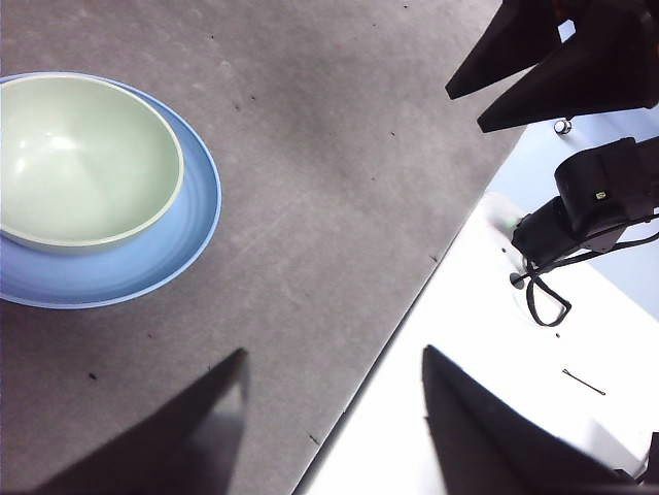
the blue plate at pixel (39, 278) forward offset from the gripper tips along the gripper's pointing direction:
6.4 in
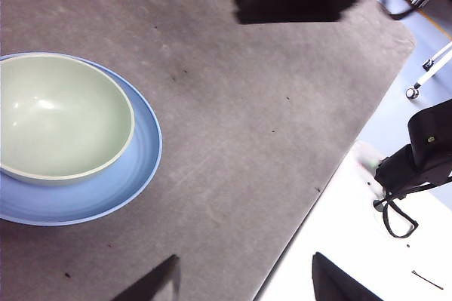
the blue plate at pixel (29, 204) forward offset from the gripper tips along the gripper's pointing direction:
6.2 in
